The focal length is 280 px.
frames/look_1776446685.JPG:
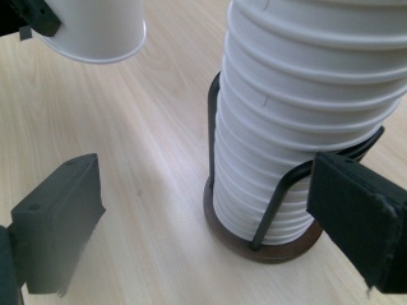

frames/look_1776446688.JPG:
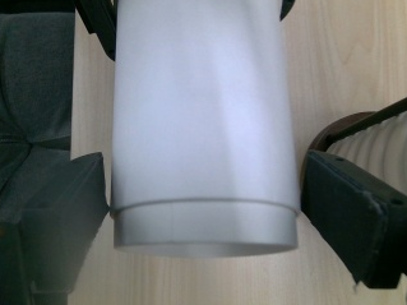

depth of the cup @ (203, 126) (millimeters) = 68
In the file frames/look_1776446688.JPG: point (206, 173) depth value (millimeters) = 66
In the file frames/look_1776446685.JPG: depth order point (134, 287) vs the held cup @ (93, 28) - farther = point (134, 287)
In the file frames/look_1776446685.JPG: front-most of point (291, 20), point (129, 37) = point (291, 20)
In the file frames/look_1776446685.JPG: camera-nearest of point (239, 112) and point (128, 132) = point (239, 112)
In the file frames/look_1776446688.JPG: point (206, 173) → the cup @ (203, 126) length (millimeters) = 11
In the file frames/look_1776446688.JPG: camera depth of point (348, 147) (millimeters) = 193
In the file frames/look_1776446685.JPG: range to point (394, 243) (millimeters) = 70
